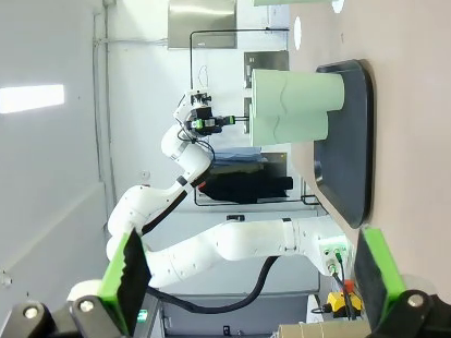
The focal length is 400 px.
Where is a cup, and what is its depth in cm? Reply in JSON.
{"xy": [282, 93], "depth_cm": 65.8}
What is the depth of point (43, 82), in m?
2.92
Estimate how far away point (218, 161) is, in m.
4.41
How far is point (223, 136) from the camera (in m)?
4.38
